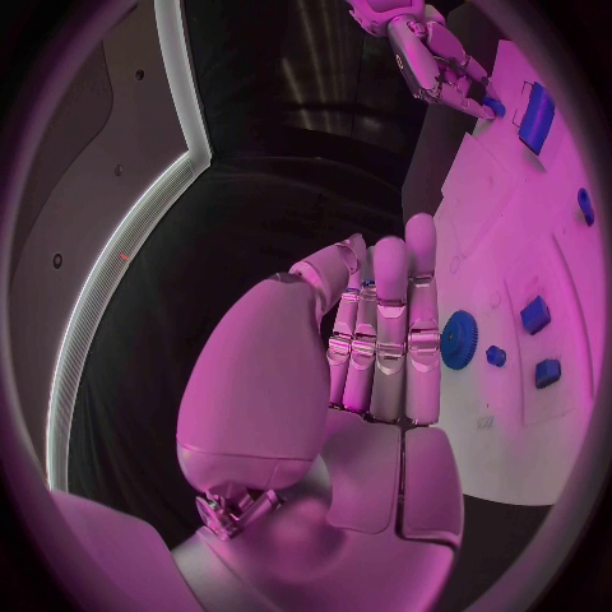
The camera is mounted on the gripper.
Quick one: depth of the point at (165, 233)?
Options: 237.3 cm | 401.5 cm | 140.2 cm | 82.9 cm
82.9 cm
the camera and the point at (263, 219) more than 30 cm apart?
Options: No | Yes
Yes
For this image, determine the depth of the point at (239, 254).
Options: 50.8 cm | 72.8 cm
72.8 cm
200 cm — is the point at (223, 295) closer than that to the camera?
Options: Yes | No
Yes
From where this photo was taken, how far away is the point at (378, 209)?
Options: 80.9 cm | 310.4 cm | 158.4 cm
80.9 cm
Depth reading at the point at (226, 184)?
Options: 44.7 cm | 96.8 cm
96.8 cm
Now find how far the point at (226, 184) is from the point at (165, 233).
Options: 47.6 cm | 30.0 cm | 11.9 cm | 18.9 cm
47.6 cm
